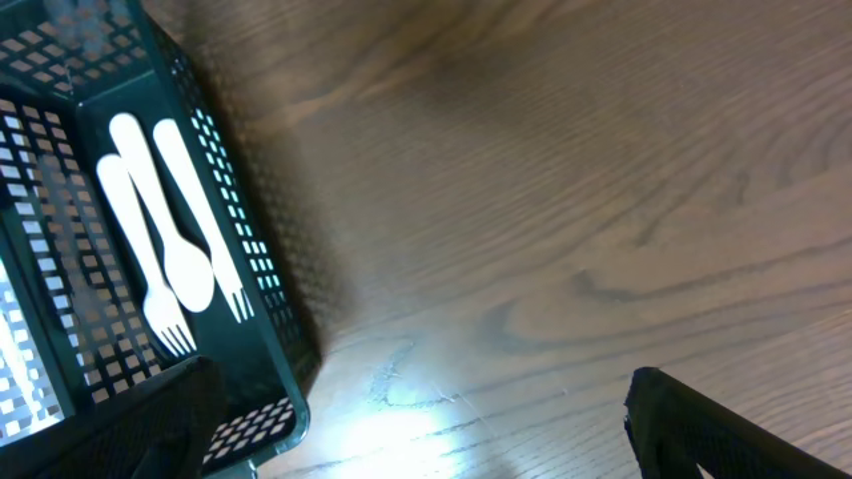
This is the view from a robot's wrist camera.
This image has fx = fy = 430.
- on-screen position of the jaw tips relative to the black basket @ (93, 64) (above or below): below
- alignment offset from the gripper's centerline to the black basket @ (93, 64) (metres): left by 0.231, up by 0.057
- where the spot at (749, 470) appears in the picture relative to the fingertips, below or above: below
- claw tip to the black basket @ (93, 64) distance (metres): 0.344
